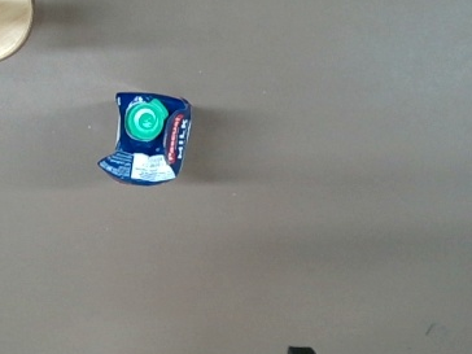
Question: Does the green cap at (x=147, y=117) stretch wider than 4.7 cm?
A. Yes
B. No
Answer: B.

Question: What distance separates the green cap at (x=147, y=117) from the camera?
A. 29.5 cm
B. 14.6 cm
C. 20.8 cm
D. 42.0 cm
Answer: D.

